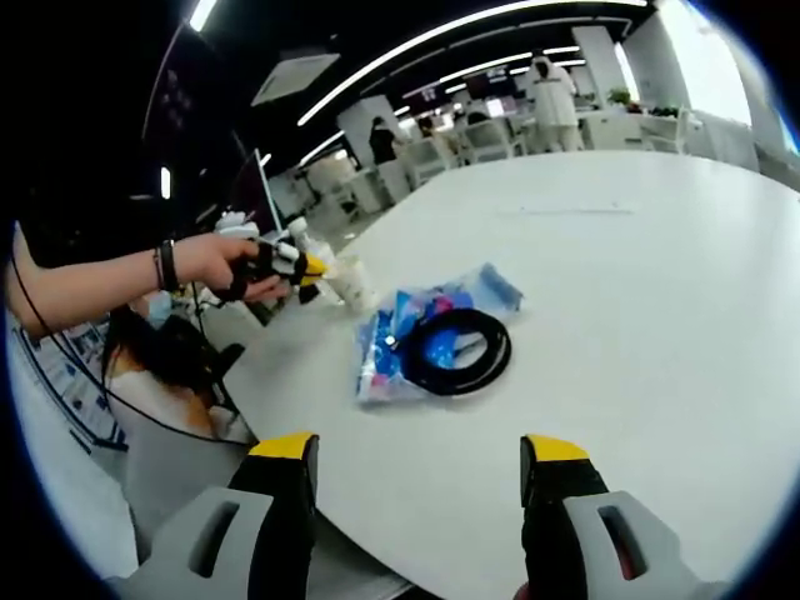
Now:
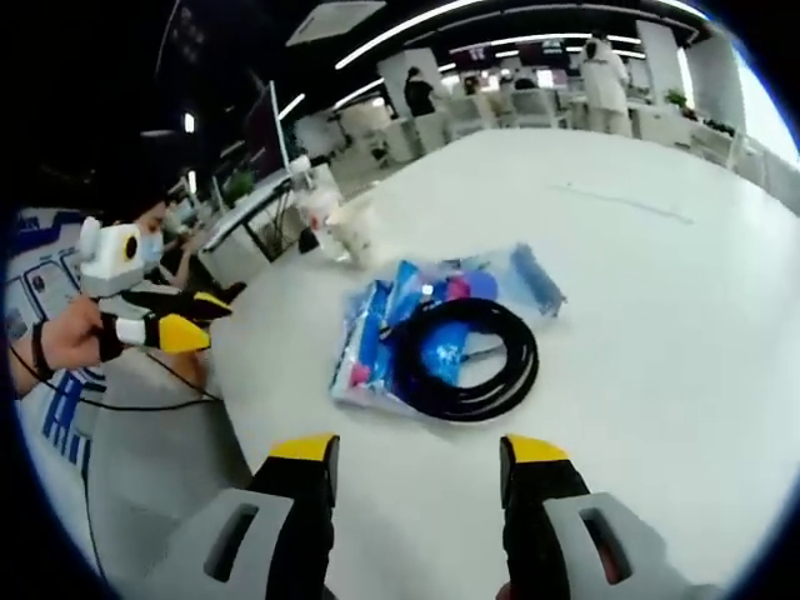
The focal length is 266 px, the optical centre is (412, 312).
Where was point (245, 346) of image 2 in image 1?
[266, 387]
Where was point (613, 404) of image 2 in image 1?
[576, 359]
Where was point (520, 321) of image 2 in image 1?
[494, 319]
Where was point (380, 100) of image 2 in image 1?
[343, 153]
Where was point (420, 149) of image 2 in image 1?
[388, 197]
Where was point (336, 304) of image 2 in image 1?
[346, 337]
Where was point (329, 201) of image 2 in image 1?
[324, 257]
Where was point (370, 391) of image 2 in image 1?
[390, 387]
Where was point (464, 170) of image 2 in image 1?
[432, 213]
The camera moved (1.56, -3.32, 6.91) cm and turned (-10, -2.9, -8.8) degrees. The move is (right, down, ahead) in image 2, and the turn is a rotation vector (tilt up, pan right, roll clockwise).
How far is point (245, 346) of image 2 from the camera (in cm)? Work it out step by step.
In image 1: (266, 387)
Lens distortion: too large to triangulate
Depth ≈ 34.2 cm
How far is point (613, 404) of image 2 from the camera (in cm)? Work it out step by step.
In image 1: (576, 359)
Lens distortion: too large to triangulate
Depth ≈ 13.8 cm
